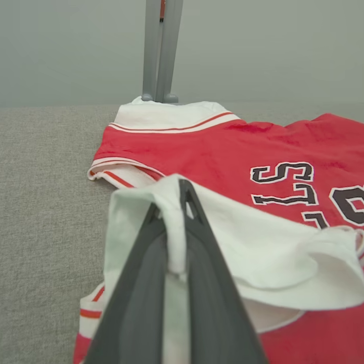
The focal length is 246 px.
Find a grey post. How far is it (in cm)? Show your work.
Position in the image: (158, 51)
Edge pixels: (144, 49), (176, 51)
Apparent size = sqrt((176 - 144)^2 + (51 - 49)^2) = 32 px
Physical size ≈ 7.8 cm
Distance from the camera = focal length * physical size / apparent size = 246 * 7.8 / 32 = 60.0 cm
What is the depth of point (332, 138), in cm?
28.3
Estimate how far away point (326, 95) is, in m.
0.81
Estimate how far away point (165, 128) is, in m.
0.28
